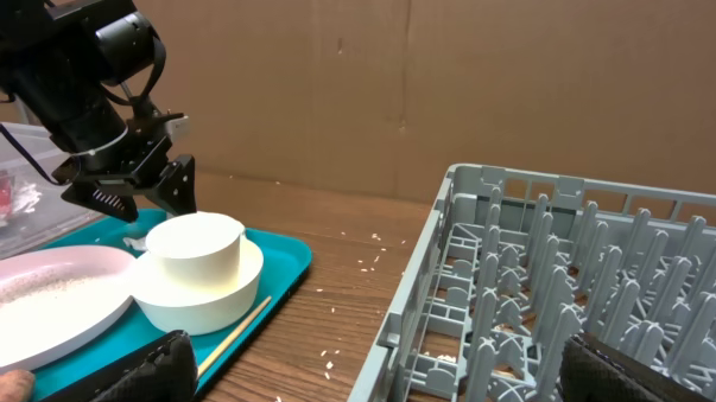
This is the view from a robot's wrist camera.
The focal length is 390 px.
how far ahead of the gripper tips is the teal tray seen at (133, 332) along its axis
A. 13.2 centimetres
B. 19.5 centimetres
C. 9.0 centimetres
B. 19.5 centimetres

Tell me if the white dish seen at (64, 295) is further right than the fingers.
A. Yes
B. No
B. No

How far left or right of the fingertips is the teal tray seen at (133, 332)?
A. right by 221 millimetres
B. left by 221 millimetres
B. left by 221 millimetres

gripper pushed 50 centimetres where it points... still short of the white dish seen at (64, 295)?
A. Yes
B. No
B. No

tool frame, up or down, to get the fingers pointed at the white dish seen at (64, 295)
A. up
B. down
B. down

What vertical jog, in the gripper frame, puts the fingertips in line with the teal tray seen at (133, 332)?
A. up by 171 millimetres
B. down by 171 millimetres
B. down by 171 millimetres

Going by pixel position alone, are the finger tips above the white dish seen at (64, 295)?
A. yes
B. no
B. no

